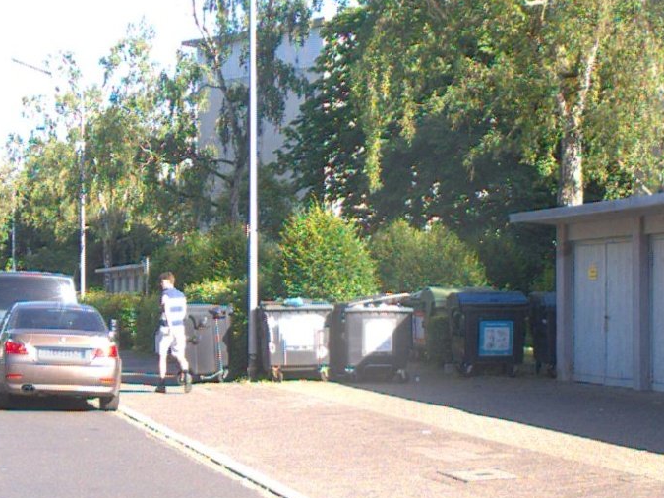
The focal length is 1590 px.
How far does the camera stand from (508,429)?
18.3 metres

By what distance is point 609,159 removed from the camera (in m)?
30.7

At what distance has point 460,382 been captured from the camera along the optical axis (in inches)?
1078

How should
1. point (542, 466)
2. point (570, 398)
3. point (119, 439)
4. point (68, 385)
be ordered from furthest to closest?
point (570, 398) > point (68, 385) > point (119, 439) > point (542, 466)

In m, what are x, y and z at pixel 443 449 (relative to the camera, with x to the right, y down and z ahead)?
(1.11, 1.93, 16.16)

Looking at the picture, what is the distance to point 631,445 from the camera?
16422mm

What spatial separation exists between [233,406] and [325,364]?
475 centimetres

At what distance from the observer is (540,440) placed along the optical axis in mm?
16869

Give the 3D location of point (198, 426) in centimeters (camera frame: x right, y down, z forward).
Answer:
(-164, 209, 1946)

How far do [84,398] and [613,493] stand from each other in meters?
11.3

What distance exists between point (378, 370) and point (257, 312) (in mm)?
2292

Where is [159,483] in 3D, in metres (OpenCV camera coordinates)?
(-1.48, 1.92, 13.53)

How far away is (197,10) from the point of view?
53.9 metres

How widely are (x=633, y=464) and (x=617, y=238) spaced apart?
1166 cm

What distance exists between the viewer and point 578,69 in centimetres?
3282

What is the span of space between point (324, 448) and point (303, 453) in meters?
0.42

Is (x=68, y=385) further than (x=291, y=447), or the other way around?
(x=68, y=385)

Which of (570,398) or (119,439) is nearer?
(119,439)

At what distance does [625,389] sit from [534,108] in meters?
10.8

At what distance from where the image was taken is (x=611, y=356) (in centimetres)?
2590

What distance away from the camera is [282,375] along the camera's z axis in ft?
91.4

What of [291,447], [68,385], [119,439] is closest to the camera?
[291,447]

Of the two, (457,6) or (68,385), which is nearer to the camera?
(68,385)
